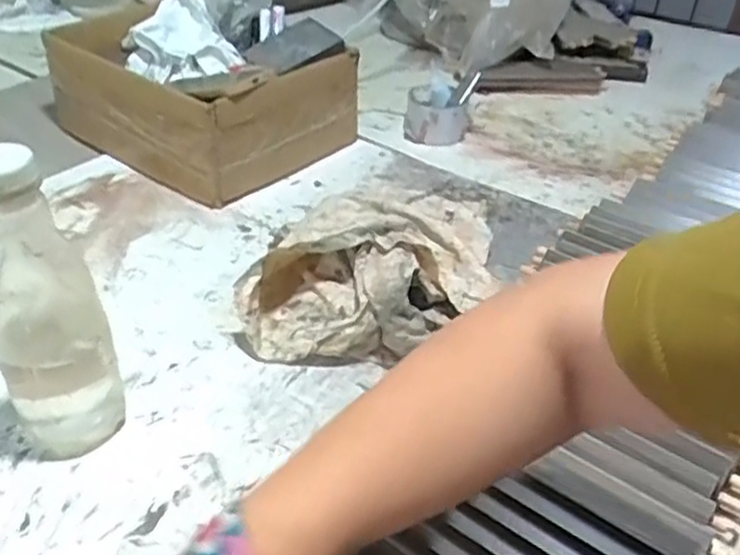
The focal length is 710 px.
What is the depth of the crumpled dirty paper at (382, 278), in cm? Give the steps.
Edges: (236, 283), (499, 283)
True size ~ 25.3 cm
Size in the image = 499 - 236 = 263 px
Depth = focal length * true size / size in the image = 710 * 25.3 / 263 = 68.3 cm
